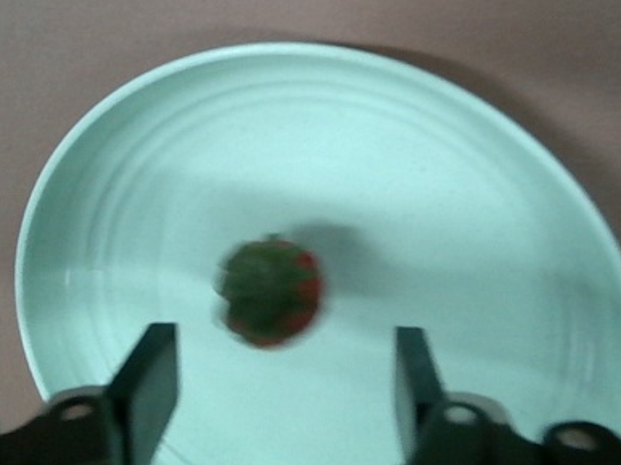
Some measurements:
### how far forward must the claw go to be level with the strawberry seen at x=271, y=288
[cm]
2.2 cm

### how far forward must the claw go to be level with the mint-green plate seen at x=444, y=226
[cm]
3.1 cm

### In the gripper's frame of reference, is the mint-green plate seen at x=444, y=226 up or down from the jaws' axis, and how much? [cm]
up: 3.4 cm

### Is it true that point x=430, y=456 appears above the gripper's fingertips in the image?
no

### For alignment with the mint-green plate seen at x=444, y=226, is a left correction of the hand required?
no

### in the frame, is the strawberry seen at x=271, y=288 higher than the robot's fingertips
yes

